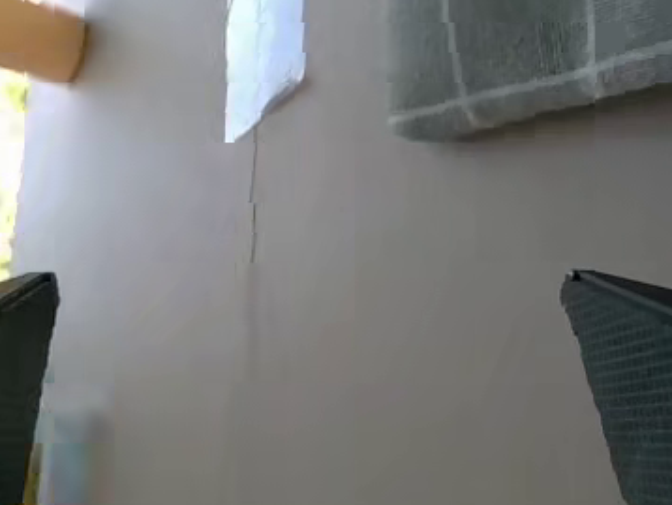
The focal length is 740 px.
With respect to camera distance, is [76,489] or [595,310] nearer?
[595,310]

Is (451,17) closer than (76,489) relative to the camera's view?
Yes

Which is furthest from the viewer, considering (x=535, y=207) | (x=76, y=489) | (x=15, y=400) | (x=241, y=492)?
(x=76, y=489)

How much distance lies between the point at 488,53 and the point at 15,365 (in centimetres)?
12.6

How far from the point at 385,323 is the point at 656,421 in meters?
0.119

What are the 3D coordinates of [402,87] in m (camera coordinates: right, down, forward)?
(0.017, -0.042, 0.192)

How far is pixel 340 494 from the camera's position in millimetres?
209

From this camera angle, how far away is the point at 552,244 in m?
0.164

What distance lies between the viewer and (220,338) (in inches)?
10.71

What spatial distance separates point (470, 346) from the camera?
17.9 centimetres

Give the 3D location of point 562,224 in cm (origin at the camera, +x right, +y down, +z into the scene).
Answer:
(4.7, -0.6, 16.3)

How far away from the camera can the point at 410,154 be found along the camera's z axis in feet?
0.672

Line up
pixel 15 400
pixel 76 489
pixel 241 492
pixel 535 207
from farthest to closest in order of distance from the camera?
pixel 76 489 > pixel 241 492 > pixel 535 207 > pixel 15 400

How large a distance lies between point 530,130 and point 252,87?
0.149 metres

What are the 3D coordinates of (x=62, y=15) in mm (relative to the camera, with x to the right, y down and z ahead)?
(-201, -176, 520)

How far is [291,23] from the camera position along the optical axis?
276 millimetres

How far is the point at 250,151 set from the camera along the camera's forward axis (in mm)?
283

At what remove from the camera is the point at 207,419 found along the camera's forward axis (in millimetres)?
270

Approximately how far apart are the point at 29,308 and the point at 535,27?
122 millimetres

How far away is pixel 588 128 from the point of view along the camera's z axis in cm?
16.0

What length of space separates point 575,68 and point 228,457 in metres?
0.171

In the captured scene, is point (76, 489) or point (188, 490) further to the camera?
point (76, 489)

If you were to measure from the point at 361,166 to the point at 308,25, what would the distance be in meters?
0.074
